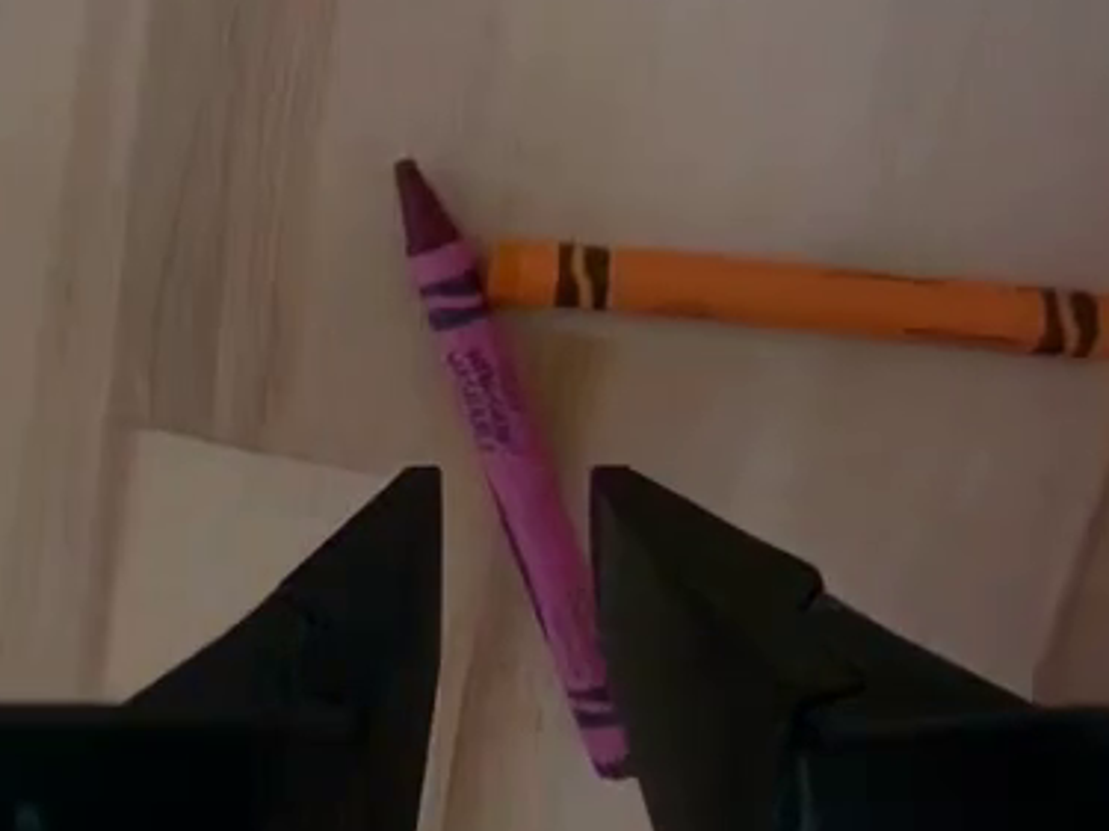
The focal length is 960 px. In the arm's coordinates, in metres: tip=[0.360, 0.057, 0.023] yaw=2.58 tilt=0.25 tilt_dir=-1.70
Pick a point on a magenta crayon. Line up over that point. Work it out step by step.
Magenta crayon: pixel (516, 462)
Going straight down, the gripper lands at: (539, 471)
Error right in the picture ≈ -0.003 m
Error up in the picture ≈ 0.001 m
Picture right, in the arm's axes = (cos(yaw), sin(yaw)) = (cos(2.58), sin(2.58)) = (-0.846, 0.533)
Picture up, in the arm's axes = (-sin(yaw), cos(yaw)) = (-0.533, -0.846)
Move = error right × picture right + error up × picture up = -0.003 × (-0.846, 0.533) + 0.001 × (-0.533, -0.846) = (0.002, -0.002) m
Goal = tip + move = (0.360, 0.057) + (0.002, -0.002) = (0.362, 0.055) m
Distance to move = √(0.002² + (-0.002)²) = 0.003 m
Lined up to begin with (within 0.02 m)? 0.003 < 0.02, so yes
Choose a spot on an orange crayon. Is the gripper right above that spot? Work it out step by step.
Orange crayon: pixel (1021, 320)
Going straight down, the gripper lands at: (539, 471)
Error right in the picture ≈ 0.061 m
Error up in the picture ≈ 0.021 m
Picture right, in the arm's axes = (cos(yaw), sin(yaw)) = (cos(2.58), sin(2.58)) = (-0.846, 0.533)
Picture up, in the arm's axes = (-sin(yaw), cos(yaw)) = (-0.533, -0.846)
Move = error right × picture right + error up × picture up = 0.061 × (-0.846, 0.533) + 0.021 × (-0.533, -0.846) = (-0.063, 0.015) m
Goal = tip + move = (0.360, 0.057) + (-0.063, 0.015) = (0.297, 0.072) m
Distance to move = √((-0.063)² + 0.015²) = 0.065 m
Lined up (within 0.02 m)? 0.065 ≥ 0.02, so no
